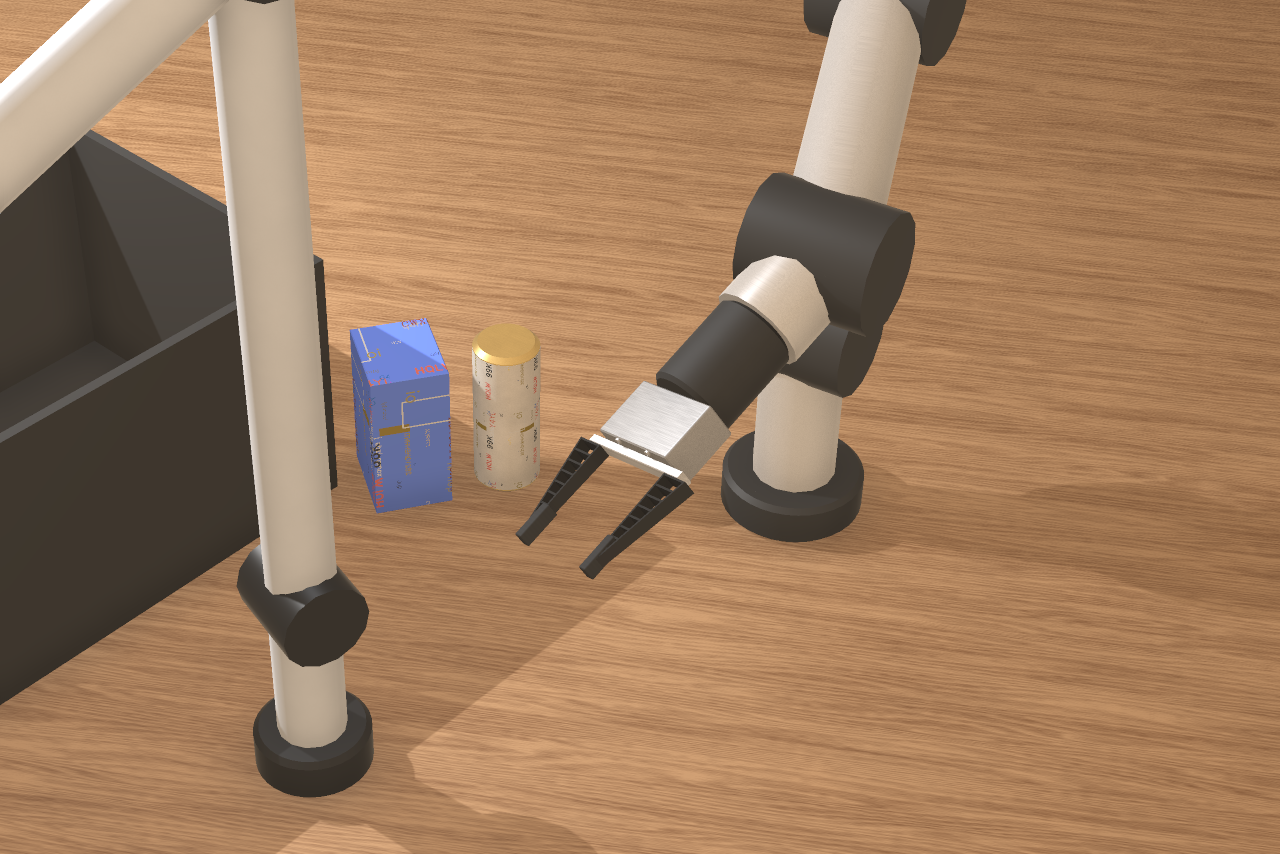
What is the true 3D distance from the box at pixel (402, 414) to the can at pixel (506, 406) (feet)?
0.3 feet.
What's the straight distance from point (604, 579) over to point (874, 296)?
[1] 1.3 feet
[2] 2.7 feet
[1]
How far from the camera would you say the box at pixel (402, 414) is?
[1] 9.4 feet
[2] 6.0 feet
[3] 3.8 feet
[2]
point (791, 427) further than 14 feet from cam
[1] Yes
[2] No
[2]
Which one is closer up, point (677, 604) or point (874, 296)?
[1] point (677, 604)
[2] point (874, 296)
[2]
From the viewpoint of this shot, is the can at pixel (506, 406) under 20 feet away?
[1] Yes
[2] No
[1]
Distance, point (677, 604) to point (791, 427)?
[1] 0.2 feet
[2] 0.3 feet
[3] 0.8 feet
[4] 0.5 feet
[4]
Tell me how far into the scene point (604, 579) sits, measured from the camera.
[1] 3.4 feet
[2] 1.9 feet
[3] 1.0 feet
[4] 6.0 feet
[4]
